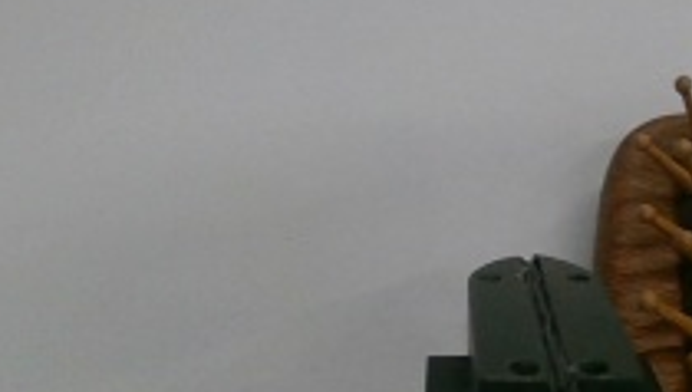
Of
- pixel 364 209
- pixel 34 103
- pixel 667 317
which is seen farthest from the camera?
pixel 34 103

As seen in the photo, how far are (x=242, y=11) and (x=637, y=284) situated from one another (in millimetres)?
125

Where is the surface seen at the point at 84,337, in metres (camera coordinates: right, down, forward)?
(-0.044, 0.025, 0.127)

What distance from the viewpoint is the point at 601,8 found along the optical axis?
0.606ft

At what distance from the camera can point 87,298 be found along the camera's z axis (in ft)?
0.435

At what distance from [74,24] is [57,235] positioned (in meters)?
0.065

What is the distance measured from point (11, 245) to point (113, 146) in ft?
0.094

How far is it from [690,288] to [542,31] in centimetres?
9.7

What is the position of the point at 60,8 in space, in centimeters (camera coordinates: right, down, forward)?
(-6.8, -4.5, 19.1)

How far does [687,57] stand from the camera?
17.0cm

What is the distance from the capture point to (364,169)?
0.150m

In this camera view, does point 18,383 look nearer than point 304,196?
Yes

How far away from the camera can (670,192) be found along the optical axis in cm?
11.3

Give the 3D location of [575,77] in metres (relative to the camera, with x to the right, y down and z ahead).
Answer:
(0.055, -0.028, 0.167)

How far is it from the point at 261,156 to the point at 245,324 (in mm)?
41

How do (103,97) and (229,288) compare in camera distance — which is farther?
(103,97)

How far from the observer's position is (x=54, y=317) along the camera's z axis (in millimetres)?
131

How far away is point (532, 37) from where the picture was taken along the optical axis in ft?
0.581

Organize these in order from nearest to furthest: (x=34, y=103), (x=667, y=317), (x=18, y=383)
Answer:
(x=667, y=317), (x=18, y=383), (x=34, y=103)

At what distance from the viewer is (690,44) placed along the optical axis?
0.174m

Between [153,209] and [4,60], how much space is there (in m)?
0.060

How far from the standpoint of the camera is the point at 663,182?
11.3cm
